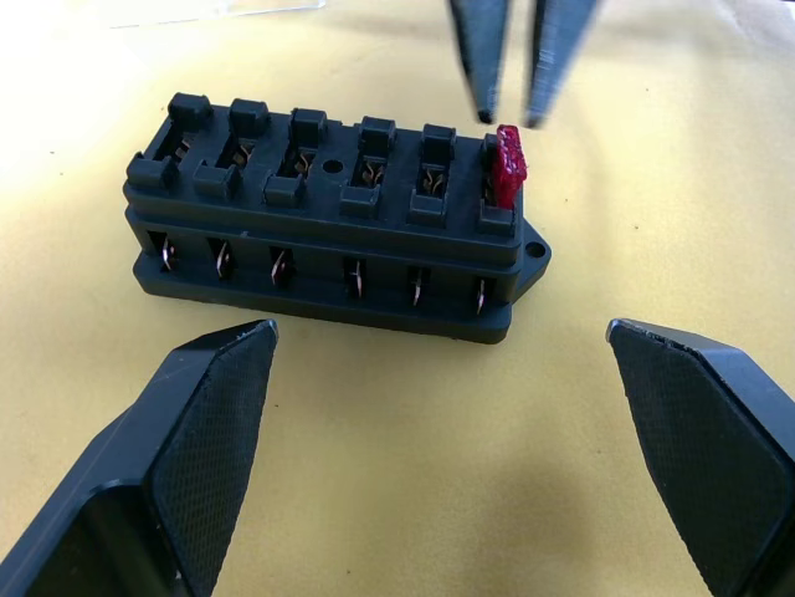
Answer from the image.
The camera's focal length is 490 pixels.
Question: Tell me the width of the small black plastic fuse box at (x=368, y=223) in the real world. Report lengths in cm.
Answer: 5.1 cm

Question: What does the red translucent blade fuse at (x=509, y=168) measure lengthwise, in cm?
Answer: 2.0 cm

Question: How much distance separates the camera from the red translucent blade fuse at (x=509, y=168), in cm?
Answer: 10.9 cm

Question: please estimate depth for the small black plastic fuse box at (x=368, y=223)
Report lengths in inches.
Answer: 4.4 in

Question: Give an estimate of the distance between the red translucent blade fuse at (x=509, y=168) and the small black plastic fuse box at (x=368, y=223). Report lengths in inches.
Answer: 1.3 in

